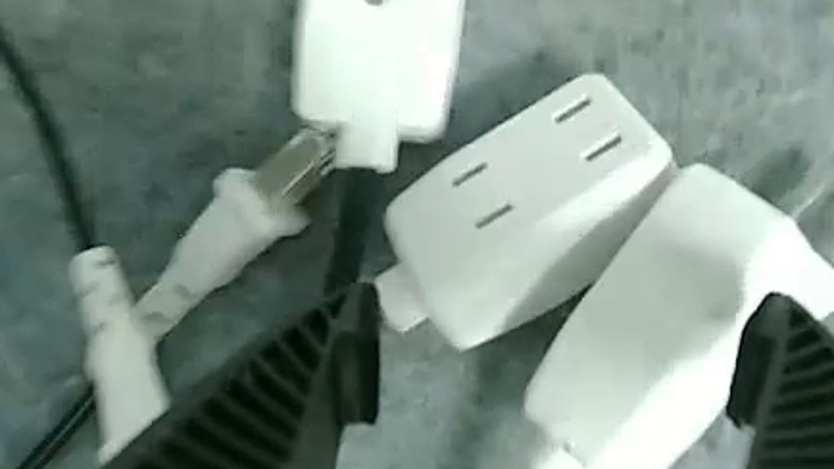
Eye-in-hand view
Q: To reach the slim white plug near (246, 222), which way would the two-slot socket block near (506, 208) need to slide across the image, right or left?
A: Left
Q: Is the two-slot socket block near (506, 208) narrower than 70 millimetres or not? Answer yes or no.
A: Yes
